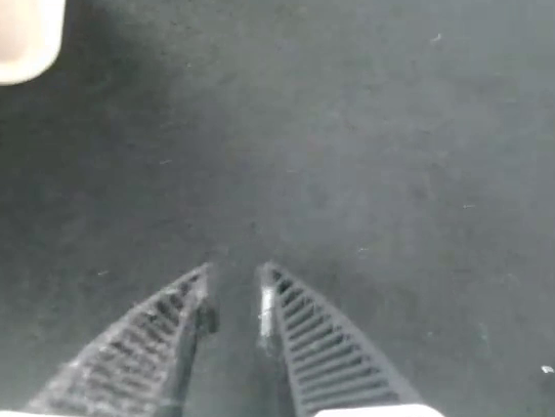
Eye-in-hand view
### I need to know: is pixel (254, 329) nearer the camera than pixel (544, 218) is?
yes

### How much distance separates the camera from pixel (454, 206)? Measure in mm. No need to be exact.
200

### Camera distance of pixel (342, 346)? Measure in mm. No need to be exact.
99

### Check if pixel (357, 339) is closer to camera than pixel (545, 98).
yes

